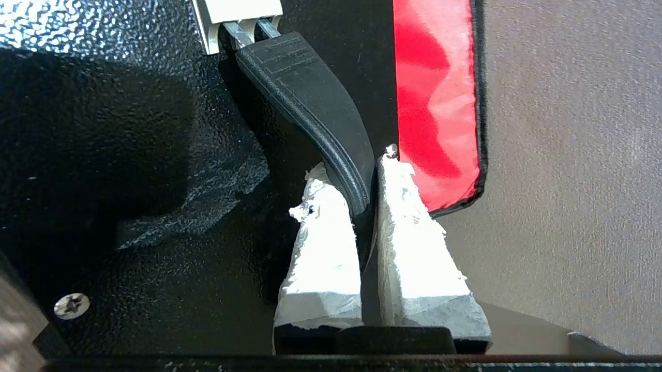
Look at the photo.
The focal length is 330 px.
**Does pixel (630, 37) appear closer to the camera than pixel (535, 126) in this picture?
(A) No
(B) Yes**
B

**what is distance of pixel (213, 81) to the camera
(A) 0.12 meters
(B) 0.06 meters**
A

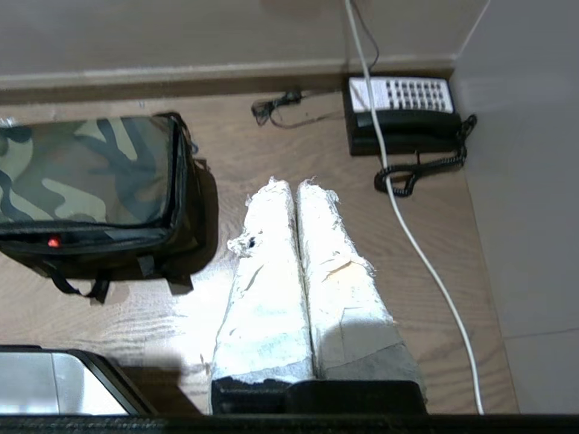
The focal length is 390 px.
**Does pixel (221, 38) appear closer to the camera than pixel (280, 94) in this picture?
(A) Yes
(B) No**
A

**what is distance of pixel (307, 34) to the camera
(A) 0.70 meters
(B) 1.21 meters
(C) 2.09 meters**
A

